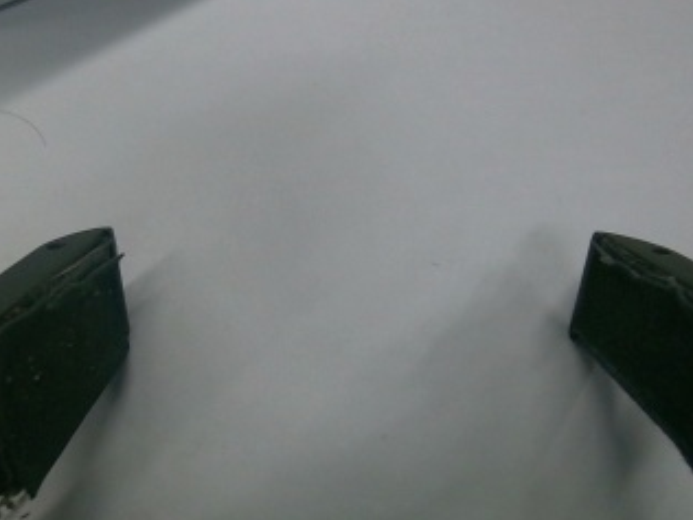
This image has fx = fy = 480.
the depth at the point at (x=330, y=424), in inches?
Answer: 3.5 in.
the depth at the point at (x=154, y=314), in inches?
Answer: 3.8 in.
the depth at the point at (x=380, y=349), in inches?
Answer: 3.8 in.
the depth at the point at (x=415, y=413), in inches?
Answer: 3.6 in.
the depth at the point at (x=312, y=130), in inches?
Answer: 4.6 in.
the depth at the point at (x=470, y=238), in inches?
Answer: 4.3 in.
